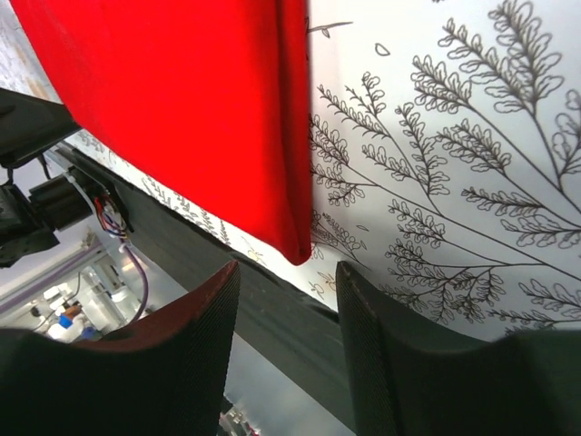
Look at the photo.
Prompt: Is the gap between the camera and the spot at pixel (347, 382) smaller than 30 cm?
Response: yep

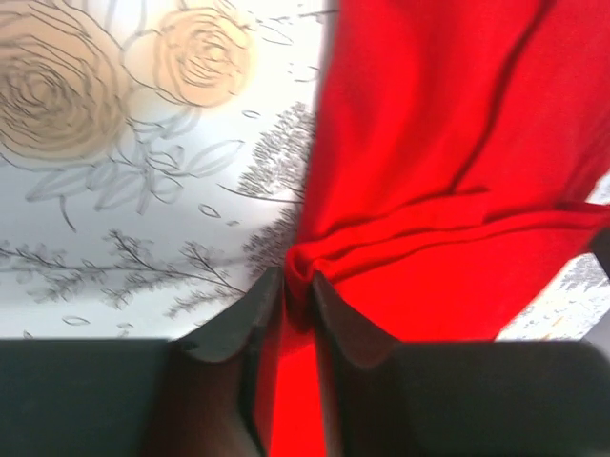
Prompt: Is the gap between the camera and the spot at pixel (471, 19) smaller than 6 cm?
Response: nope

